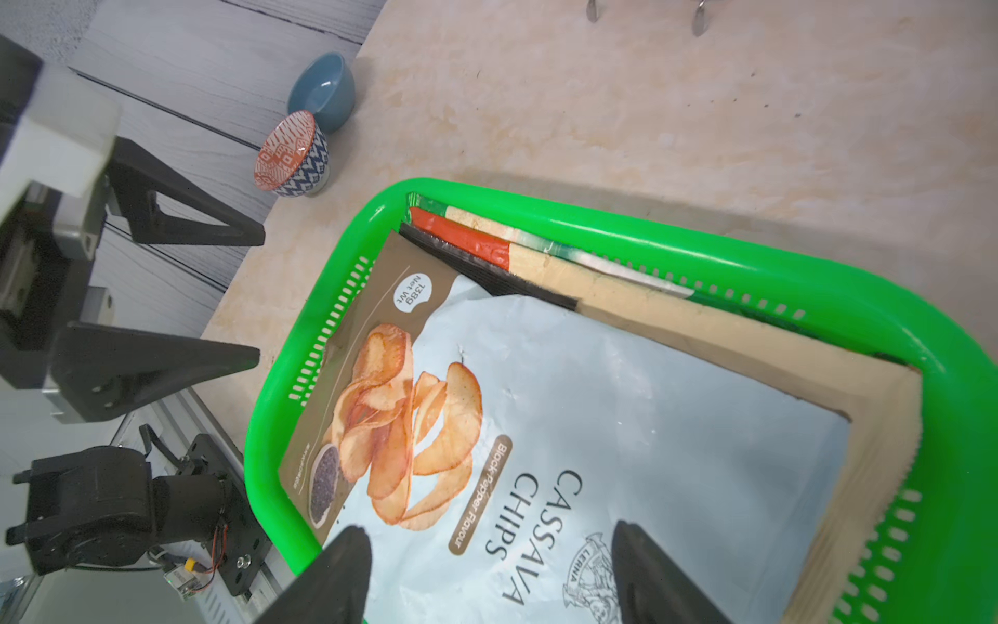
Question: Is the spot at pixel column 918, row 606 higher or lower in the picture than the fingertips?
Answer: Lower.

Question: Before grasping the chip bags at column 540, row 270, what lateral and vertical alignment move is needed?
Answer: Right: 2.6 cm, up: 2.7 cm.

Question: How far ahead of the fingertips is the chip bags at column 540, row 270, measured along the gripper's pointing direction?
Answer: 13.5 cm.

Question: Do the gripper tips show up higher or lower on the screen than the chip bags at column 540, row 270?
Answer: Lower.

